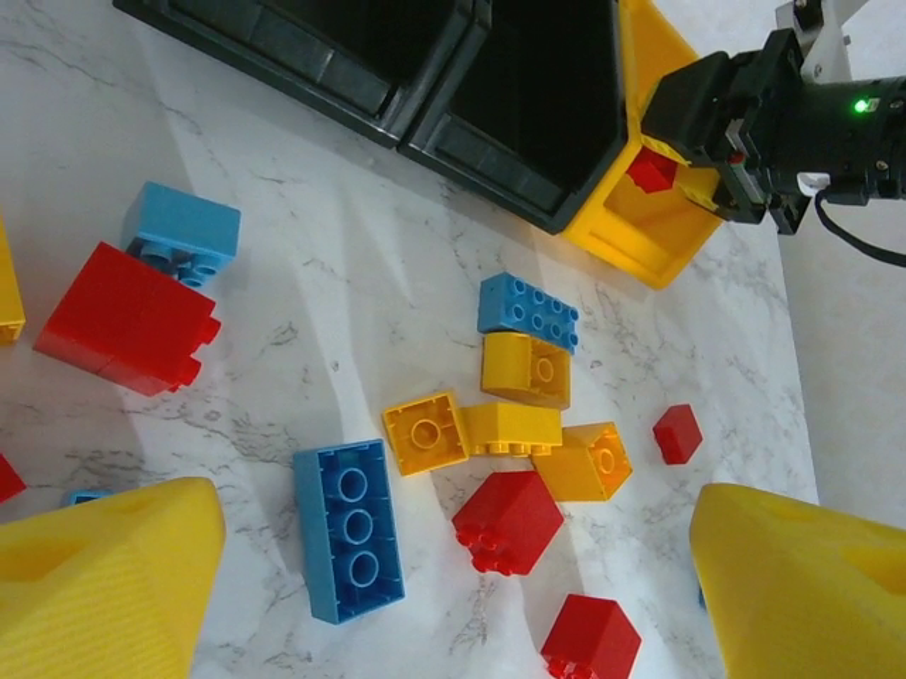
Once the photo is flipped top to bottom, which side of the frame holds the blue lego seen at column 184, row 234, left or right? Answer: left
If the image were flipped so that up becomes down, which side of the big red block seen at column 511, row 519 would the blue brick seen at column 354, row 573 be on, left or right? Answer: left
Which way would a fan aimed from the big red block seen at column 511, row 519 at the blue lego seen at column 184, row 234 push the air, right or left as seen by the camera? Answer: left
